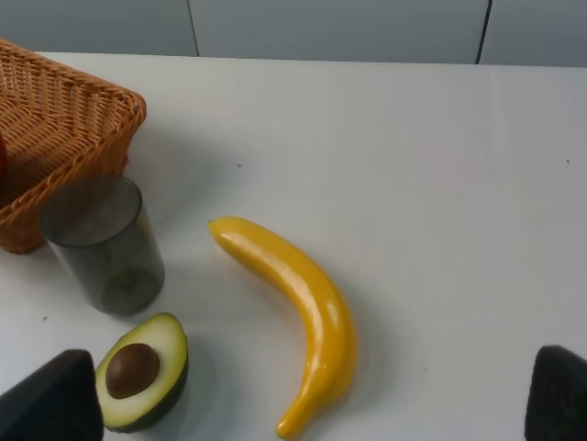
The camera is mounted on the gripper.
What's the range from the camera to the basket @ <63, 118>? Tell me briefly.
Looks like 22.1 inches.
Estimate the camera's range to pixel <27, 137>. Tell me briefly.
Roughly 21.9 inches.
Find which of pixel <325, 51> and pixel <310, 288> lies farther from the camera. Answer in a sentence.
Pixel <325, 51>, it's more distant.
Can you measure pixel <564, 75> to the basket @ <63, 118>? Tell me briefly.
About 21.0 inches, straight-line.
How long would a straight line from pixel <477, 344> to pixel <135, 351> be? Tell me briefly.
~9.5 inches
